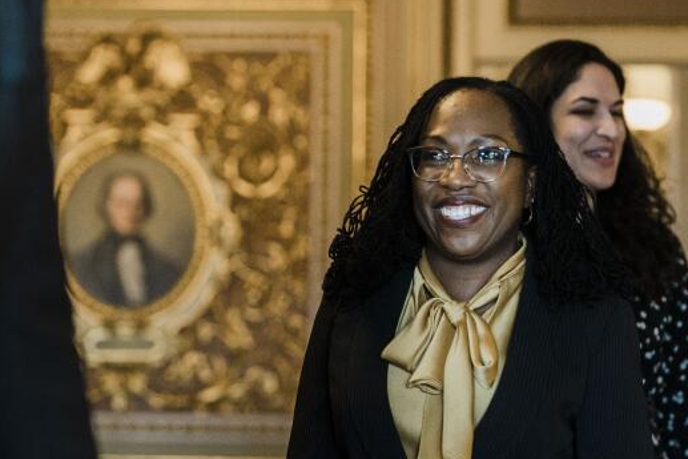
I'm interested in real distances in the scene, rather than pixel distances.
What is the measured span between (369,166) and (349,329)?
5.19m

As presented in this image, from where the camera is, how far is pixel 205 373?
29.0 feet

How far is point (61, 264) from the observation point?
1.62m

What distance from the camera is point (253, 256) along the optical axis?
8.86m

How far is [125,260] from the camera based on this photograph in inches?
351

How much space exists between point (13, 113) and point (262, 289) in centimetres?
734

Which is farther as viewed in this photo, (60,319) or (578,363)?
(578,363)

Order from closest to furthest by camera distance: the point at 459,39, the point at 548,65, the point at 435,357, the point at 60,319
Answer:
the point at 60,319, the point at 435,357, the point at 548,65, the point at 459,39

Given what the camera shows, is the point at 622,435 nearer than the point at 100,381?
Yes

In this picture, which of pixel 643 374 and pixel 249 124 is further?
pixel 249 124

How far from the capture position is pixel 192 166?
8.92 meters

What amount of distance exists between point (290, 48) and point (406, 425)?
554 centimetres

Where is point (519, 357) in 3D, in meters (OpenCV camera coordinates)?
(0.34, 0.25, 3.54)

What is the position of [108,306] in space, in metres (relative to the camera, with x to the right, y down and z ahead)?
(-1.15, 0.38, 8.90)

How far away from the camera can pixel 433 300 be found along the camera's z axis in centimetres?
362

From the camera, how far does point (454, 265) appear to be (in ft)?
12.0

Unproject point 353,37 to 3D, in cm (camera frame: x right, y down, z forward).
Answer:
(4, -93, 887)

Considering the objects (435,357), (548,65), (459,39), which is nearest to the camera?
(435,357)

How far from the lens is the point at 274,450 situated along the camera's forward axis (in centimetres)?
889

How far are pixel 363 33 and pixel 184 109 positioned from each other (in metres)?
0.95

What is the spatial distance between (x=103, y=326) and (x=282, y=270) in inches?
36.2

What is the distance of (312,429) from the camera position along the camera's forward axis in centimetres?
369

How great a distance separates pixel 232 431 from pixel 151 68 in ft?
5.93
